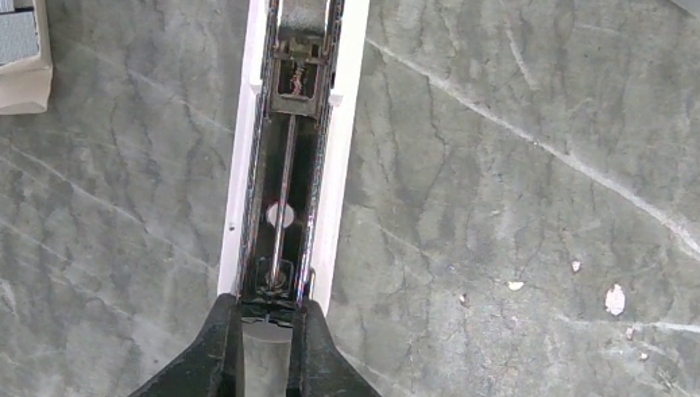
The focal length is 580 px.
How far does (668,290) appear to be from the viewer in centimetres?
16.9

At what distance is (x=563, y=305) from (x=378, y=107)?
2.98 inches

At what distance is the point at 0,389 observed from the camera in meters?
0.153

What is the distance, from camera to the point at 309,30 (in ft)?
0.433

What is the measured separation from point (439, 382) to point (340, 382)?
0.084 metres

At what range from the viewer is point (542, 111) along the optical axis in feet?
0.539

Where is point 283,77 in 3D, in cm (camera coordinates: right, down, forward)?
(-1.5, -2.7, 13.3)

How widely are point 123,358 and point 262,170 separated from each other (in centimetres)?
7.1

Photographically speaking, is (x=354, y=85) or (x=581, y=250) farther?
(x=581, y=250)

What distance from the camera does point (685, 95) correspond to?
0.168 m

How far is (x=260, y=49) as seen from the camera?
0.439 feet

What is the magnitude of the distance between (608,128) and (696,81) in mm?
27

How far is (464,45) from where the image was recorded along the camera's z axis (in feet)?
0.531

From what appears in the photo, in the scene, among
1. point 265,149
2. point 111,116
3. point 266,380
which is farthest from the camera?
point 111,116

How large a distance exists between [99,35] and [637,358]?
6.85 inches

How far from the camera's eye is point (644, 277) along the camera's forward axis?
169mm

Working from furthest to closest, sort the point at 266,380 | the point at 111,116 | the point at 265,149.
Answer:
the point at 111,116 > the point at 265,149 > the point at 266,380

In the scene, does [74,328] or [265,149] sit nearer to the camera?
[265,149]

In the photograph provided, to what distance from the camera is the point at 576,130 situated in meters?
0.165

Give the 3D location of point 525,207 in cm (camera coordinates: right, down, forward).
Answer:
(4.8, 0.3, 16.5)

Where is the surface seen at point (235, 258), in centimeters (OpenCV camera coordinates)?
(-2.8, 1.4, 13.8)

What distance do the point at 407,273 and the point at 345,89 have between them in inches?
2.22

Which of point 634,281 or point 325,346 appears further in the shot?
point 634,281
